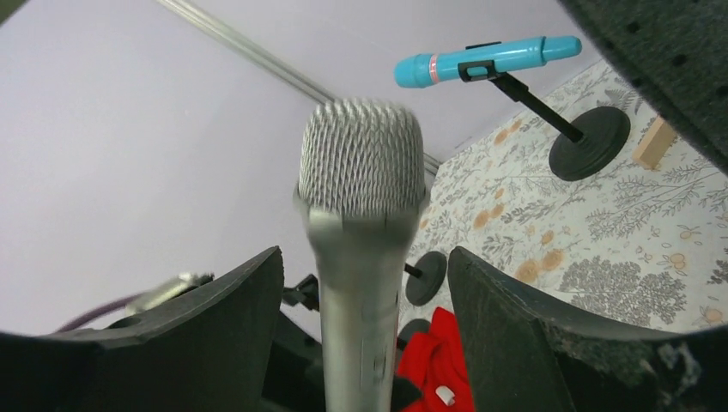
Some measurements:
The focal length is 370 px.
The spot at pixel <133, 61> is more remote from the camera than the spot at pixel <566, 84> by 13 centimetres.
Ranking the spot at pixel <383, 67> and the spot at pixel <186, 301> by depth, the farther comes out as the spot at pixel <383, 67>.
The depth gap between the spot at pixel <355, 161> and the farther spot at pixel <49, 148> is 55 centimetres.
